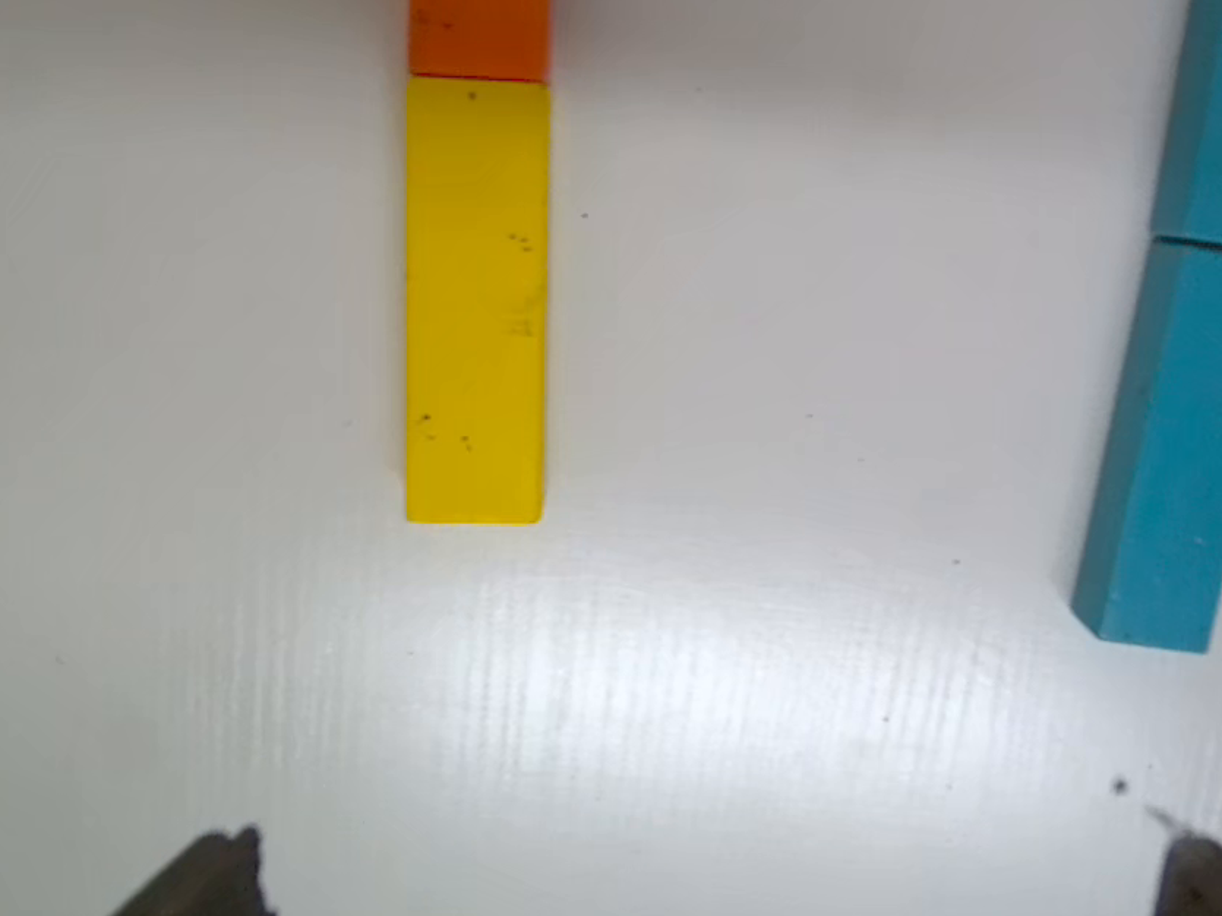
Q1. How wide must the gripper open to fit around the yellow bar @ (471, 120), in m? A rough figure will do.
A1. 0.03 meters

Q2. How much does the yellow bar @ (471, 120) measure along its longest side, in m? A rough figure will do.
A2. 0.09 meters

Q3. the depth at the yellow bar @ (471, 120), in m? A rough figure will do.
A3. 0.21 meters

